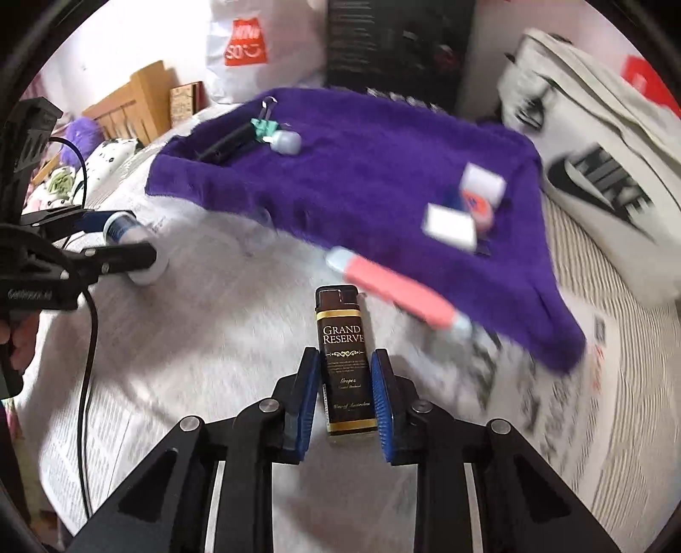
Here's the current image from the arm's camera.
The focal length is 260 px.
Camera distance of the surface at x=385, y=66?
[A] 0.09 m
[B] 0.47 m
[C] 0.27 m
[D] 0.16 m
C
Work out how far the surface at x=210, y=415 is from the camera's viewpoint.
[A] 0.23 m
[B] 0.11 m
B
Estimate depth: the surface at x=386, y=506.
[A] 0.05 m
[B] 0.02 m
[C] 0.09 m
C
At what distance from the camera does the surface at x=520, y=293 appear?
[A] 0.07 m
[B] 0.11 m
B
